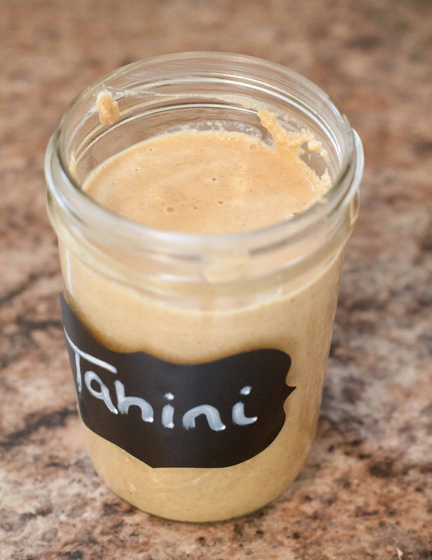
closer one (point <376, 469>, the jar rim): the jar rim
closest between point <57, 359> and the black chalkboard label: the black chalkboard label
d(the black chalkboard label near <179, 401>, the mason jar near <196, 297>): 2.9 centimetres
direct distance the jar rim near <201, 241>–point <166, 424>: 5.4 centimetres
